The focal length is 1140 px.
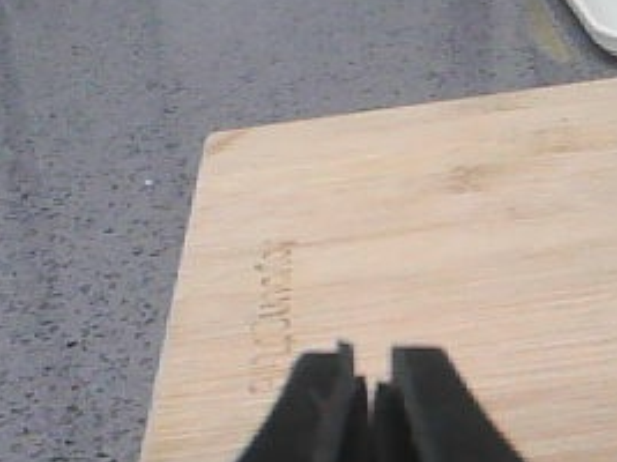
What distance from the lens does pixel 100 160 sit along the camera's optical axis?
16.19 inches

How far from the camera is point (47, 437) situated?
0.266 meters

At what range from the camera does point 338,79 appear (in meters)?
0.452

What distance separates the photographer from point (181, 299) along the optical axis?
0.279 m

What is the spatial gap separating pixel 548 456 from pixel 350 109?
230 mm

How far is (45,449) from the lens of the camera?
0.863 ft

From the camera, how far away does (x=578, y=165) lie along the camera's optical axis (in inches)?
12.41

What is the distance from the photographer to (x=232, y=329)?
0.263 m

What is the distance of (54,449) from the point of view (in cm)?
26.2

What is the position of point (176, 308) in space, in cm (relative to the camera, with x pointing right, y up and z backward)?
(-3.1, -1.8, -27.5)

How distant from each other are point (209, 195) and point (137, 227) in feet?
0.121

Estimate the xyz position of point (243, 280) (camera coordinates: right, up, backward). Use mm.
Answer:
(-16, -12, -283)

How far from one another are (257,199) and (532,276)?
3.59 inches

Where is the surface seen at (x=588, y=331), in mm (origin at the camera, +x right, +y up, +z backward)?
(60, -21, -242)

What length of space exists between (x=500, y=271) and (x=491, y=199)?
0.039 metres

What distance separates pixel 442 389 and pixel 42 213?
29.3 centimetres

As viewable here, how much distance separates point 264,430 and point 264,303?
17.6cm

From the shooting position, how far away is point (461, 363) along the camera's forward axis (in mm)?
238
